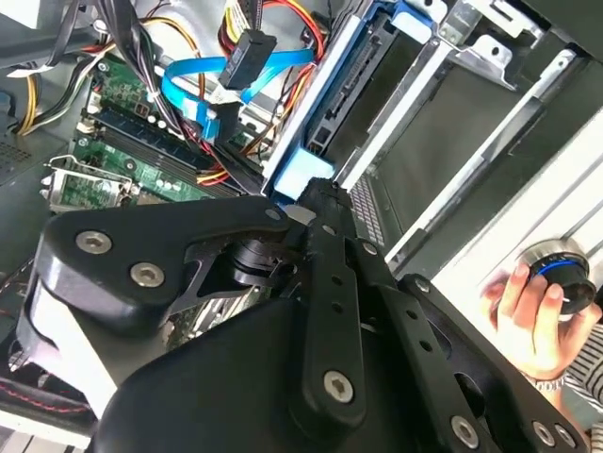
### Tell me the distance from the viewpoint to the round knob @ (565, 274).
About 37.0 centimeters.

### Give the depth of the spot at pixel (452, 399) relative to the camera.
About 7.1 centimeters.

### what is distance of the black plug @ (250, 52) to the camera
About 13.8 centimeters.

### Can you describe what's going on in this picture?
A black robotic gripper reaches over an open computer case with a green circuit board, bundles of colourful wires and metal framing inside. On the right, a person's hand is holding a round black knob with a blue ring.

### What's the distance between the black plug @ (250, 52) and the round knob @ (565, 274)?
About 38.4 centimeters.

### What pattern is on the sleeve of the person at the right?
Black and white stripes

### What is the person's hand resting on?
The hand is on a round black knob with a silver base.

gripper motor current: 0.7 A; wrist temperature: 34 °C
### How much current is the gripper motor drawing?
0.7 A

